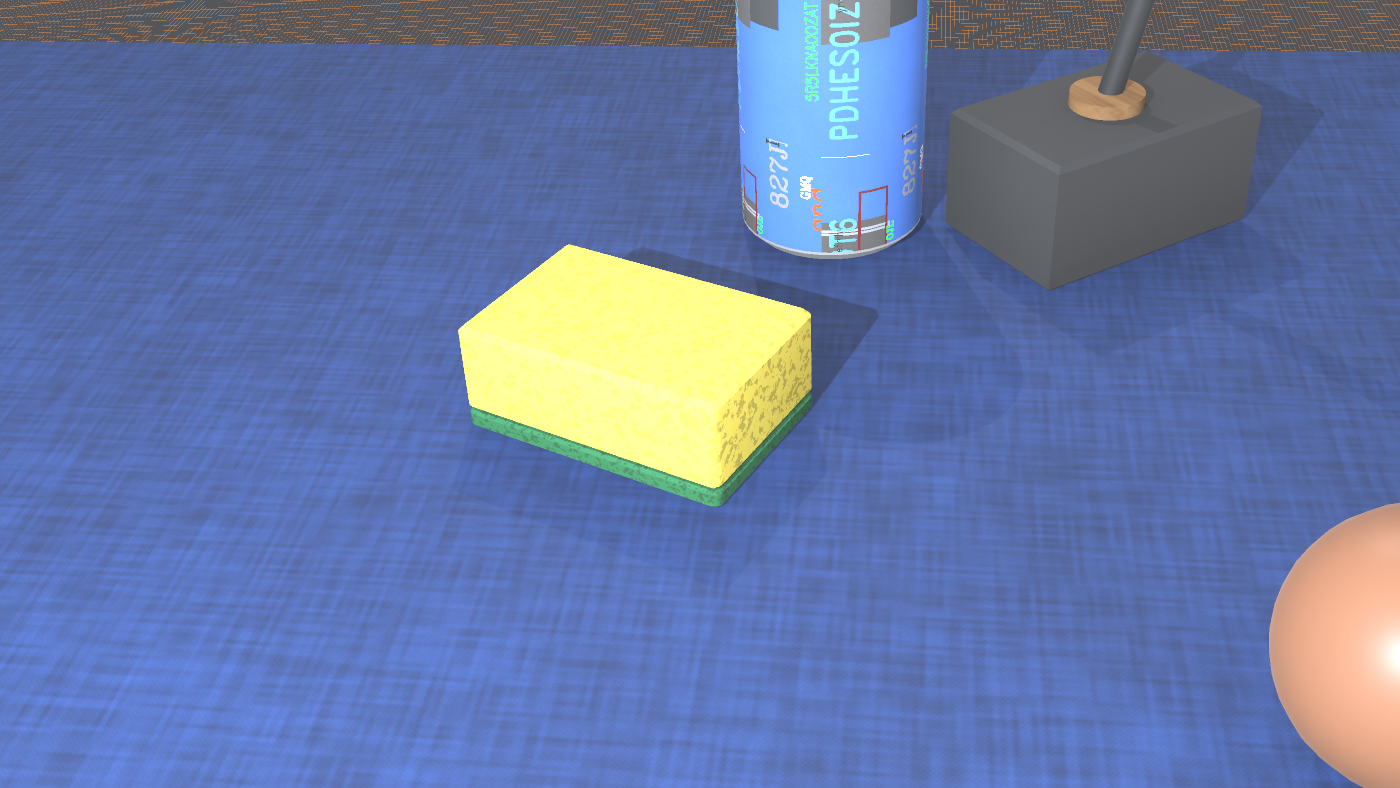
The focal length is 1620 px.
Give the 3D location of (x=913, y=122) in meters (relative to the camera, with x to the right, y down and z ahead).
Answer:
(0.074, -0.094, 0.558)

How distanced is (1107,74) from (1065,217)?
58 mm

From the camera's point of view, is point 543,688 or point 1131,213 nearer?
point 543,688

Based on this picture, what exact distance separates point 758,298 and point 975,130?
4.75 inches

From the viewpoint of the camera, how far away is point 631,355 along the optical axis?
0.467 metres

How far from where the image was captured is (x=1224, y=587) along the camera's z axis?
0.429 metres

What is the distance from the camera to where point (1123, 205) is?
549 mm

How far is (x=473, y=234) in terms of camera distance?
0.605 meters

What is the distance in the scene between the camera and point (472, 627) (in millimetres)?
429

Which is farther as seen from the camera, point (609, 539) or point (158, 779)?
point (609, 539)

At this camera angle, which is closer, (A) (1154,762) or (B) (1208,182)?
(A) (1154,762)

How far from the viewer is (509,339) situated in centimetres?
47.7

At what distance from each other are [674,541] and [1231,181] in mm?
256

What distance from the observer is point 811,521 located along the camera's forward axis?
1.505ft

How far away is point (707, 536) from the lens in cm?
45.5

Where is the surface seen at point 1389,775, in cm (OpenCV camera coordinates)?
(14.6, 8.1, 34.2)

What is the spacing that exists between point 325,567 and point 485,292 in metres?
0.148

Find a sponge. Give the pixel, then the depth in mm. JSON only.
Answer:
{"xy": [640, 371], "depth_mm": 460}
